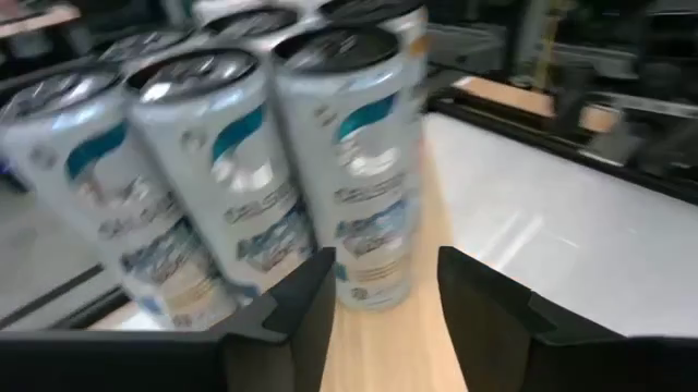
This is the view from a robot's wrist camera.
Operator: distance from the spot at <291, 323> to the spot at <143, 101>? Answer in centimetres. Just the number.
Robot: 11.3
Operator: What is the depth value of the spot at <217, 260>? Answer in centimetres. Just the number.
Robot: 18.7
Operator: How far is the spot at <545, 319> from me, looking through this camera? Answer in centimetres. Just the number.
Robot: 6.2
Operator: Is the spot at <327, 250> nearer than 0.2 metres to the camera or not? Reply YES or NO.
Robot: YES
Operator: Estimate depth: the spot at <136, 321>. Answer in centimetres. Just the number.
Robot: 41.6
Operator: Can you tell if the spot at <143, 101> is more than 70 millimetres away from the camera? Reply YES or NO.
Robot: YES
